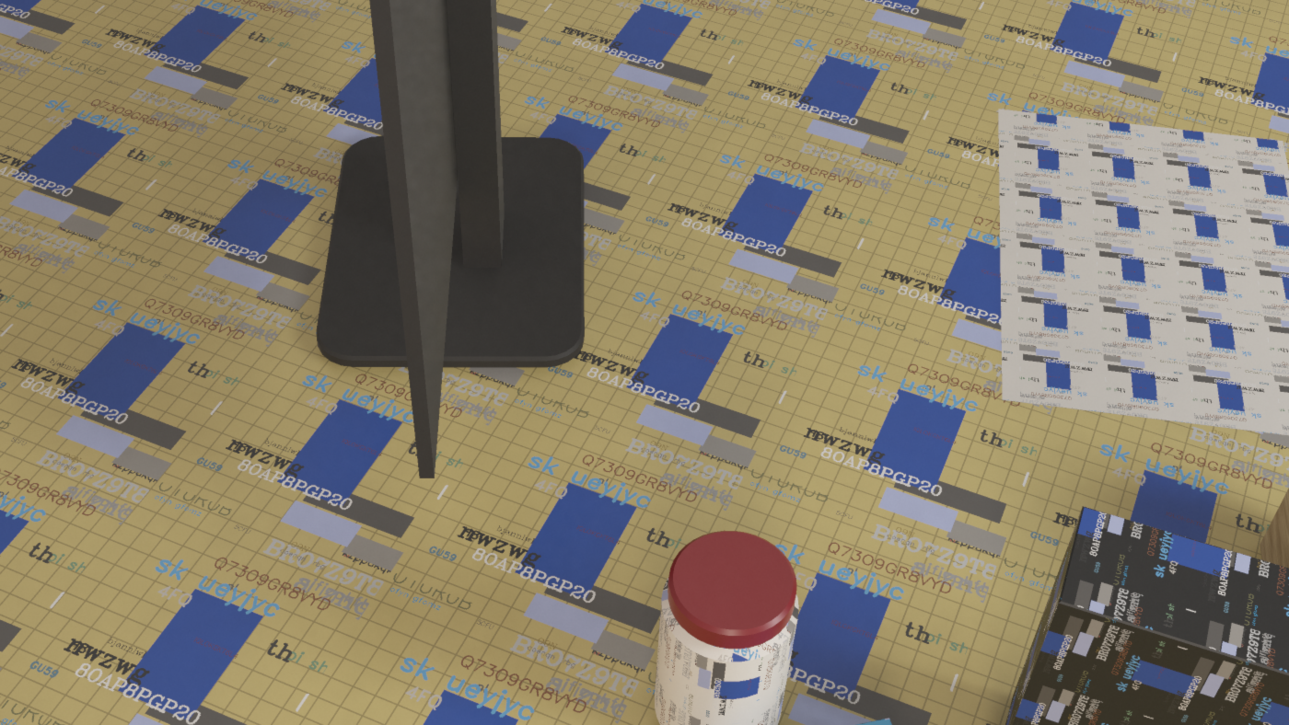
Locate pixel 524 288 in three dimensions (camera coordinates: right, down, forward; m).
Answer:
(-0.078, -0.048, 1.074)

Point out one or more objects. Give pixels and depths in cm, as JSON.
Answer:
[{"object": "monitor", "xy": [496, 241], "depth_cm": 106.9}]

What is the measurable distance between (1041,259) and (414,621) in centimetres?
50.0

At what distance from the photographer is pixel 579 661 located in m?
0.892

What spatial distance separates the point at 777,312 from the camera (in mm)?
1081

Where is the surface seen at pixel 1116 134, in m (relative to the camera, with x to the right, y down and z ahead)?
(0.350, -0.169, 1.219)

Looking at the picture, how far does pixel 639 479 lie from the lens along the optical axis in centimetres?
98.0

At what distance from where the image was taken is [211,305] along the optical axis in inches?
42.01

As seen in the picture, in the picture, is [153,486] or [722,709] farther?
[153,486]

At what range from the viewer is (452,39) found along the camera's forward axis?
3.123ft

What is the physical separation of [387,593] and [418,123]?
28.0 centimetres

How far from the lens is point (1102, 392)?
1.041 meters

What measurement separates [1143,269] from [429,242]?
52.7cm

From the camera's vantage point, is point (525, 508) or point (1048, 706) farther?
point (525, 508)

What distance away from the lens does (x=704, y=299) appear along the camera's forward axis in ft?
3.565

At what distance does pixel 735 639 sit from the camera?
0.772m

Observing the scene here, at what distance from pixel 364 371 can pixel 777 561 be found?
34.8 centimetres

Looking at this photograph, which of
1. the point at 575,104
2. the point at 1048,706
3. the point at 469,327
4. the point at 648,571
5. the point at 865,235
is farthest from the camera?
the point at 575,104
